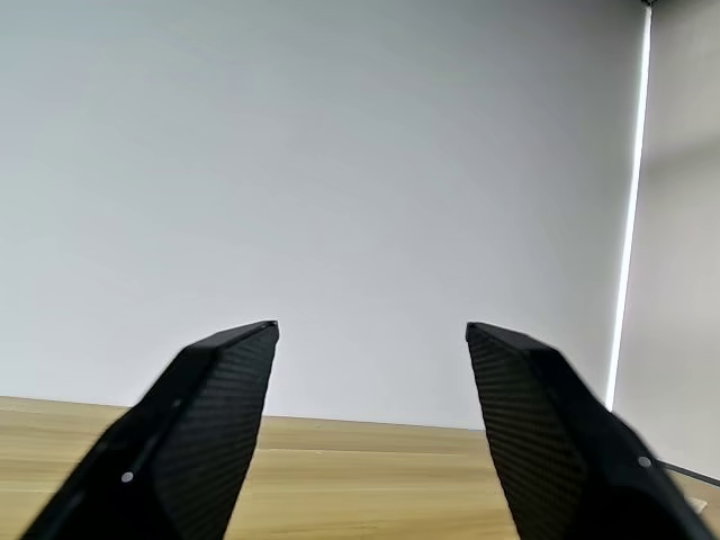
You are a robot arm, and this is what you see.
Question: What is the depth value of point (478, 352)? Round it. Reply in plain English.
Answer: The image puts point (478, 352) at a depth of 9cm.

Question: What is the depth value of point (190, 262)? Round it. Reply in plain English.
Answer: The image puts point (190, 262) at a depth of 68cm.

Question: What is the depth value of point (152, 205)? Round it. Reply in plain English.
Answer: The image puts point (152, 205) at a depth of 66cm.

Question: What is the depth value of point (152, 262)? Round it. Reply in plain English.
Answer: The image puts point (152, 262) at a depth of 66cm.

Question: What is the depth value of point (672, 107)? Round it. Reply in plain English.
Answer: The image puts point (672, 107) at a depth of 96cm.

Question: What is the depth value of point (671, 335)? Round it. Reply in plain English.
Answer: The image puts point (671, 335) at a depth of 91cm.

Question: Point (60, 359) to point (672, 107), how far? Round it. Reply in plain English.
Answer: In the real scene, point (60, 359) and point (672, 107) are separated by 161cm, point to point.

